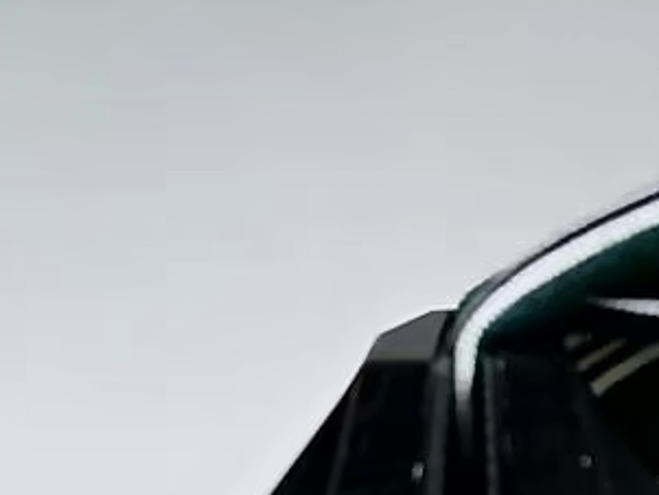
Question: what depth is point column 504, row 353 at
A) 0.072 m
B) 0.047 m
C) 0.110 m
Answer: A

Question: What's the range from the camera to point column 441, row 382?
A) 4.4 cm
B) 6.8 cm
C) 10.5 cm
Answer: B

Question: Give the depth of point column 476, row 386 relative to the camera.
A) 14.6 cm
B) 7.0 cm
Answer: B

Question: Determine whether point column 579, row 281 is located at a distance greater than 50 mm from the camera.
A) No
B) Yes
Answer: B

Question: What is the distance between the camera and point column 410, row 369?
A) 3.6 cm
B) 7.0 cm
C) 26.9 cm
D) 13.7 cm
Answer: B

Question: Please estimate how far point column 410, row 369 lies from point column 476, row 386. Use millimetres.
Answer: 8 mm

